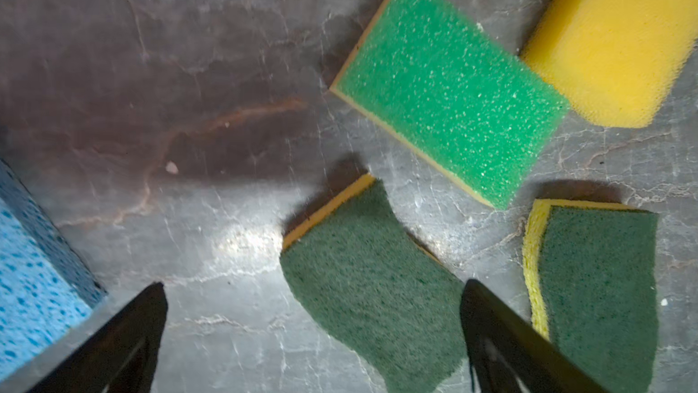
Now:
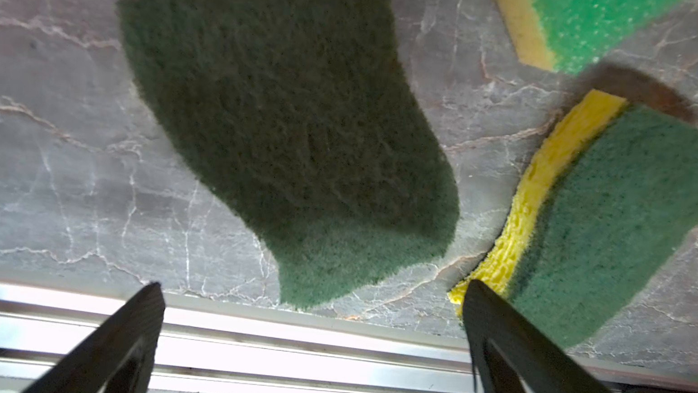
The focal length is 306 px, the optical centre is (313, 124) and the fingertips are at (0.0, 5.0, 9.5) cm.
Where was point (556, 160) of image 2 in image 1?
[533, 251]
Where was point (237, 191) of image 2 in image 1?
[348, 334]
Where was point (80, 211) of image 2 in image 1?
[254, 376]
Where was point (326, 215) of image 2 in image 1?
[401, 334]
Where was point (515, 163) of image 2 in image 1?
[513, 258]
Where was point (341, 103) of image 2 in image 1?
[388, 268]
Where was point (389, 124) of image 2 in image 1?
[416, 270]
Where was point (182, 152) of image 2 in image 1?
[317, 320]
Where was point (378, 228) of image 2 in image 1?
[435, 334]
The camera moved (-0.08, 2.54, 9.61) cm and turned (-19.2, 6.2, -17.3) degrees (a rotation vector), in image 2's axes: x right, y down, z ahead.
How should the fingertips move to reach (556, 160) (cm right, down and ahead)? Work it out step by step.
In image 1: (533, 251)
Lens distortion: small
Corrected for the turn = (533, 251) rotated by (19.2, -6.2, 17.3) degrees = (443, 184)
Shift in x = 443 - 556 = -113 px
Pixels from centre = 443 - 313 = 130 px
Depth = (focal length * move right - pixels from centre * move ahead) / shift = (306 * (-0.08) - 130 * 9.61) / (-113) = (-24.48 - 1249.3) / (-113) = -1273.78 / (-113) = 11.3 cm
Right of the camera = (x - centre x) * depth / focal length = (556 - 313) * 11.3 / 306 = 9.0 cm
Down from the camera = (y - centre y) * depth / focal length = (160 - 124) * 11.3 / 306 = 1.3 cm
From the fingertips = (right, down, depth) - fingertips = (9.0, 1.3, 11.3) - (0.0, 5.0, 9.5) = (9.0, -3.7, 1.8) cm
Between the fingers? no
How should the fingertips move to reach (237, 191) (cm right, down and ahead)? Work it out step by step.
In image 1: (348, 334)
Lens distortion: small, but non-square pixels can throw off triangulation
Depth ≈ 8.8 cm
Right of the camera = (x - centre x) * depth / focal length = (237 - 313) * 8.8 / 306 = -2.2 cm
Down from the camera = (y - centre y) * depth / focal length = (191 - 124) * 8.8 / 306 = 1.9 cm
From the fingertips = (right, down, depth) - fingertips = (-2.2, 1.9, 8.8) - (0.0, 5.0, 9.5) = (-2.2, -3.1, -0.7) cm
Between the fingers? no
